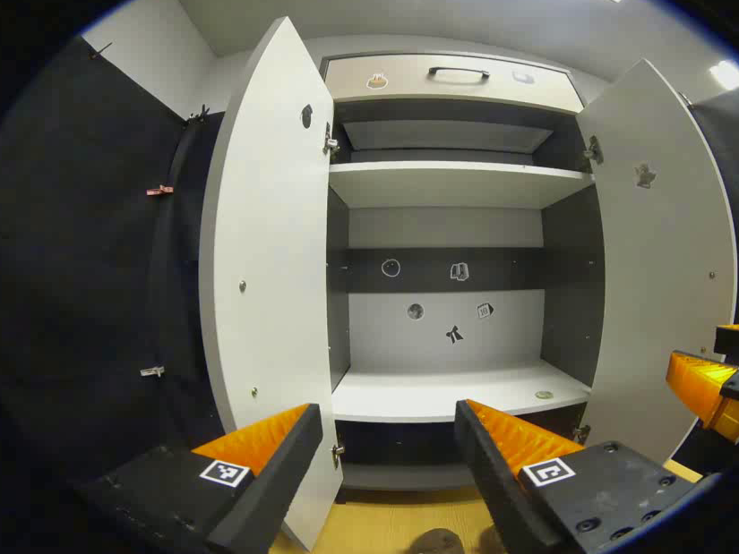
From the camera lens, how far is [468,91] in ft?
1.394

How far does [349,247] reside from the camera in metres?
0.697

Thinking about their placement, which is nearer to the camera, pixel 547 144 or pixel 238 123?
pixel 238 123

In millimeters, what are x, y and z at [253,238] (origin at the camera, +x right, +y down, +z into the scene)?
(-97, -36, 224)

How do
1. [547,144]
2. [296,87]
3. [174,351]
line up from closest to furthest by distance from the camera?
1. [296,87]
2. [547,144]
3. [174,351]

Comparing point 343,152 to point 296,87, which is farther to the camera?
point 343,152

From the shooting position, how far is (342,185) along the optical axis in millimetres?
525

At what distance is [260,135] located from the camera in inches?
8.42

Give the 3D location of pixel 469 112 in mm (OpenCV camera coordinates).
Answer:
(203, -390, 476)

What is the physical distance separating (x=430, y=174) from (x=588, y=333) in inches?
17.90

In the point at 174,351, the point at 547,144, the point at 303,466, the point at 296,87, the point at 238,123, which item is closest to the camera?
the point at 303,466

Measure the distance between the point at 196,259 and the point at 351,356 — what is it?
671mm

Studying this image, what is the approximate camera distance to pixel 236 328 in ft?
0.642

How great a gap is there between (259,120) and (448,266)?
0.565 meters

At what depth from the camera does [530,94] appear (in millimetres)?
407

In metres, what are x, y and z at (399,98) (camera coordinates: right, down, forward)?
(0.052, -0.388, 0.448)

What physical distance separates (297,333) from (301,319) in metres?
0.022

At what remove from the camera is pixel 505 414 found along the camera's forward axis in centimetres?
11.3

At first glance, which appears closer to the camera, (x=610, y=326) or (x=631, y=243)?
(x=631, y=243)

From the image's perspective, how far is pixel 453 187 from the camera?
0.521 m

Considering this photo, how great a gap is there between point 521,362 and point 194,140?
1.439 metres

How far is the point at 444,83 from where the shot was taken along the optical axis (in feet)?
1.415

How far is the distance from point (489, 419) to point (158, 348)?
1.070 meters
